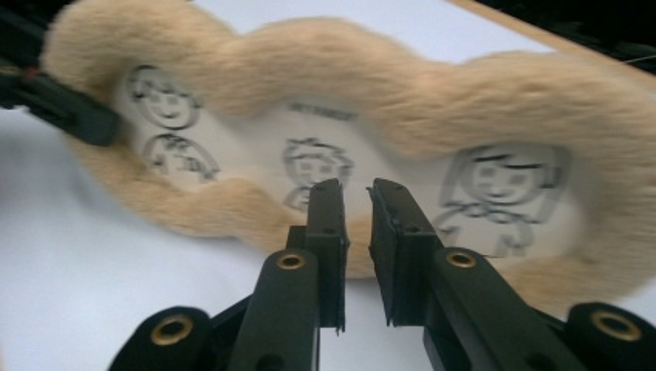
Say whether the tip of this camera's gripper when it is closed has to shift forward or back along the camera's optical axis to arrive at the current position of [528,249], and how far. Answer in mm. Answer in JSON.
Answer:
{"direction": "forward", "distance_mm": 41}

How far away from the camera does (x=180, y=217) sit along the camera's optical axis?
20.0cm

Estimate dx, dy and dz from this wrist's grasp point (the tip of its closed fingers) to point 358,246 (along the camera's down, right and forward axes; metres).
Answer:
(0.022, 0.007, 0.056)

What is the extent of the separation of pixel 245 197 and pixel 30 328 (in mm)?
132

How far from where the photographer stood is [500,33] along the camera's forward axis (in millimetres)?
373

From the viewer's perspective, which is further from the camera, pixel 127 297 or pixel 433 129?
pixel 127 297

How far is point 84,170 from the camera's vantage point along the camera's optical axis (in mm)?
242

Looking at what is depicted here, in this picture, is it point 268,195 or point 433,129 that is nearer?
point 433,129

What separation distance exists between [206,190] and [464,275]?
15.9 cm

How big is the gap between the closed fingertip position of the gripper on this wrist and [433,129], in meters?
0.04

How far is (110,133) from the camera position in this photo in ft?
0.60

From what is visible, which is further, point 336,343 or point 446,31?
point 446,31

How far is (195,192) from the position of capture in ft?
0.65

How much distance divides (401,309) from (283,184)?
0.353 feet

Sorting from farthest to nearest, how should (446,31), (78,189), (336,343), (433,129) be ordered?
(446,31), (78,189), (336,343), (433,129)

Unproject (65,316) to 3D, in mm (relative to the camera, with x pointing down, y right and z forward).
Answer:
(70, -141, 180)

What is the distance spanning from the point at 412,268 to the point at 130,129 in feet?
0.60

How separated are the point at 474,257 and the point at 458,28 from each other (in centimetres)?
38.0

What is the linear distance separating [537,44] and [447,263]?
39.6 centimetres

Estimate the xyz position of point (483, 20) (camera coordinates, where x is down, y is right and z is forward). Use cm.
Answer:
(-19.4, 18.4, 39.0)

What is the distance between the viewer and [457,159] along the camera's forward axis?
132 millimetres

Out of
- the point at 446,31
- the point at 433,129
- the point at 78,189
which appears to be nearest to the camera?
the point at 433,129

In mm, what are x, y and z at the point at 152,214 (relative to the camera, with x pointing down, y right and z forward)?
(17, -106, 204)

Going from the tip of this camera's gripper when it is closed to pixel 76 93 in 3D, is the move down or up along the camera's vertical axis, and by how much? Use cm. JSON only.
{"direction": "up", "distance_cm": 5.7}

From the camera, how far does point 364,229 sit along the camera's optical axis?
167 mm

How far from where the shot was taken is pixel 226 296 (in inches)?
7.43

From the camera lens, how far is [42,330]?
176 mm
